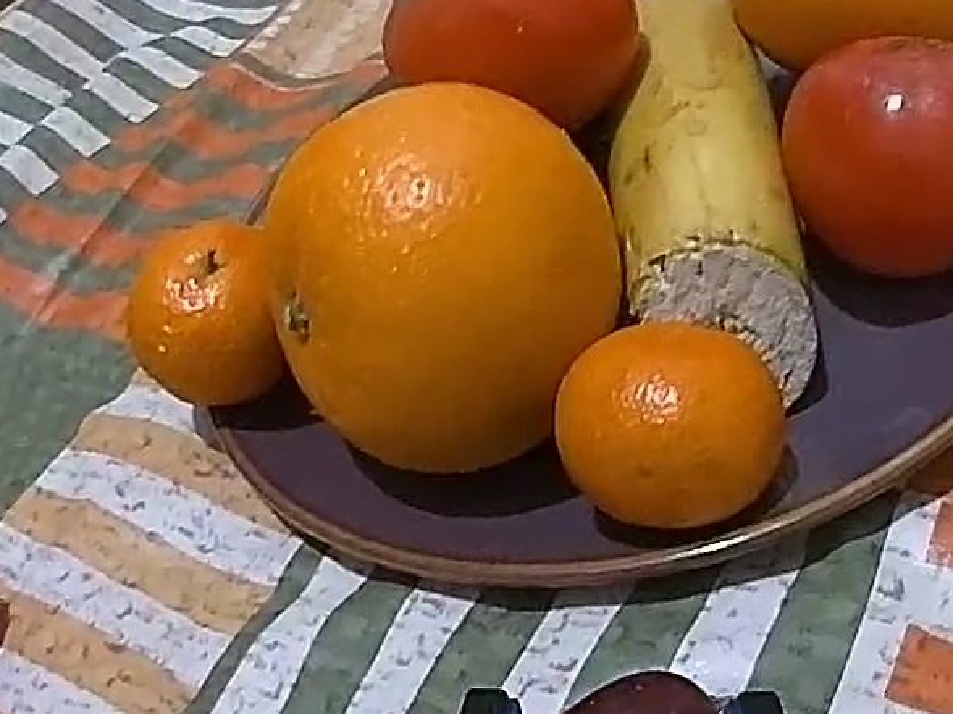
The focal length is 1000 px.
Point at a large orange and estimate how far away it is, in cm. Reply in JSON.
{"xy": [446, 256], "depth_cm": 14.4}
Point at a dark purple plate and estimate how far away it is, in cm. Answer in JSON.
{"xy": [913, 357], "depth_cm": 16.7}
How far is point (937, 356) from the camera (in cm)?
16.3
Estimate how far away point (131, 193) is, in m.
0.282
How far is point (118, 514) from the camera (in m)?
0.197
